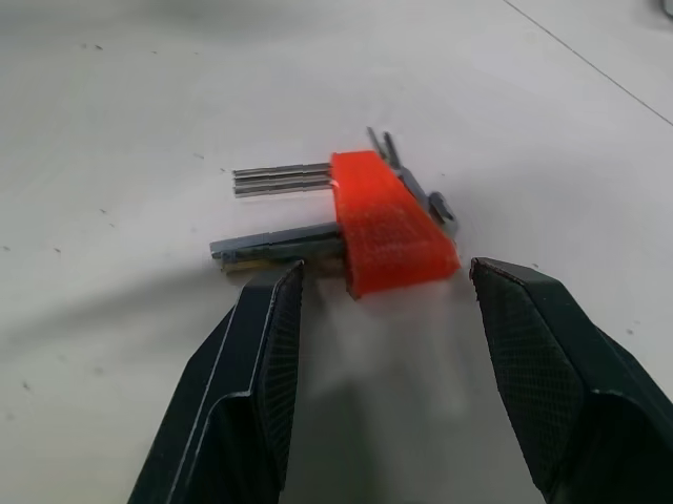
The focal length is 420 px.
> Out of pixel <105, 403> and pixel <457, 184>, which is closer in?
Pixel <105, 403>.
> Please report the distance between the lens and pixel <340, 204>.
About 11.3 cm.
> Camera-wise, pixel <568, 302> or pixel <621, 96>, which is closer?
Pixel <568, 302>.
